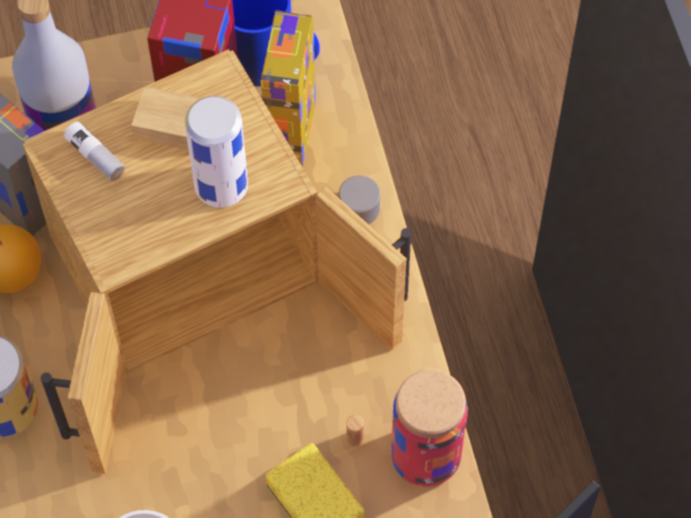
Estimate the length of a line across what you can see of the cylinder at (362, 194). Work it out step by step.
Actual span: about 4.9 cm
Edges: (346, 180), (379, 210)
Span in pixels = sqrt((379 - 346)^2 + (210 - 180)^2) = 45 px
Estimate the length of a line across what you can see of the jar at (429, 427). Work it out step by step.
Actual span: about 7.0 cm
Edges: (392, 425), (464, 430)
Span in pixels = sqrt((464 - 392)^2 + (430 - 425)^2) = 72 px
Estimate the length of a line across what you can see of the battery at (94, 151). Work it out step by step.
Actual span: about 7.4 cm
Edges: (68, 127), (120, 176)
Span in pixels = sqrt((120 - 68)^2 + (176 - 127)^2) = 71 px
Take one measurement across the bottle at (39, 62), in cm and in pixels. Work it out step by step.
Actual span: about 7.4 cm
Edges: (13, 70), (82, 51)
Span in pixels = sqrt((82 - 13)^2 + (70 - 51)^2) = 72 px
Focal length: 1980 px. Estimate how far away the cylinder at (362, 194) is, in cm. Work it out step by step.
Distance = focal length * actual span / span in pixels = 1980 * 4.9 / 45 = 215.6 cm
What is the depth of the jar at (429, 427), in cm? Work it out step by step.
Distance = focal length * actual span / span in pixels = 1980 * 7.0 / 72 = 192.5 cm
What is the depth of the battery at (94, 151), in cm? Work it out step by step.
Distance = focal length * actual span / span in pixels = 1980 * 7.4 / 71 = 206.4 cm
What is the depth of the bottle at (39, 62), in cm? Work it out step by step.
Distance = focal length * actual span / span in pixels = 1980 * 7.4 / 72 = 203.5 cm
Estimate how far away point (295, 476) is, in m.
2.02
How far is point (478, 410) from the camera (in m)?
3.09
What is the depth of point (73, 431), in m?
2.04
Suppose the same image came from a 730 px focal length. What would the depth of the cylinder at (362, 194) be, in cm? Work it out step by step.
Distance = focal length * actual span / span in pixels = 730 * 4.9 / 45 = 79.5 cm
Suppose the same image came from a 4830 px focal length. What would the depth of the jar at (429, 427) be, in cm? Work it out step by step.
Distance = focal length * actual span / span in pixels = 4830 * 7.0 / 72 = 469.6 cm
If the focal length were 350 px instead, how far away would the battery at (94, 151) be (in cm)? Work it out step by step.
Distance = focal length * actual span / span in pixels = 350 * 7.4 / 71 = 36.5 cm
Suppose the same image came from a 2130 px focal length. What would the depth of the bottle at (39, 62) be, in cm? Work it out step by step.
Distance = focal length * actual span / span in pixels = 2130 * 7.4 / 72 = 218.9 cm
